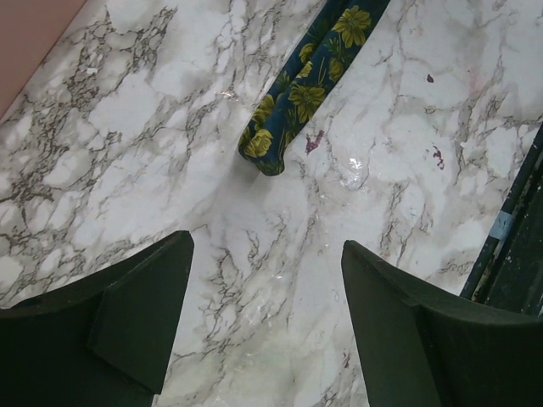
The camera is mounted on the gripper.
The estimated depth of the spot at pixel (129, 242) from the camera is 0.27 m.
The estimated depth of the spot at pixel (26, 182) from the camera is 0.26 m.
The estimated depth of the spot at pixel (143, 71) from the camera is 0.28 m.
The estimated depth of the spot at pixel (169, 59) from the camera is 0.29 m.
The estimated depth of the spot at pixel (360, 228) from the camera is 0.31 m.
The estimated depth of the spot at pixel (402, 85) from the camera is 0.33 m.
